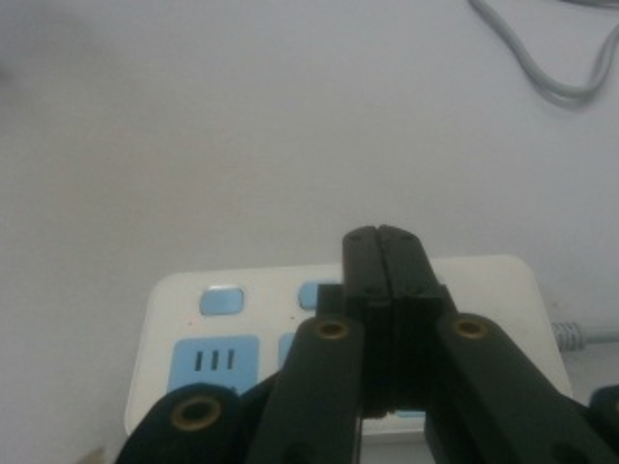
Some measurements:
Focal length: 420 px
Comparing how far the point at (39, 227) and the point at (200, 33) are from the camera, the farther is the point at (200, 33).
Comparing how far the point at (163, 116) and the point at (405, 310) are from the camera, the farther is the point at (163, 116).
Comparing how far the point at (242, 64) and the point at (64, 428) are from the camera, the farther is the point at (242, 64).
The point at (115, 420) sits 18.3 centimeters from the camera.
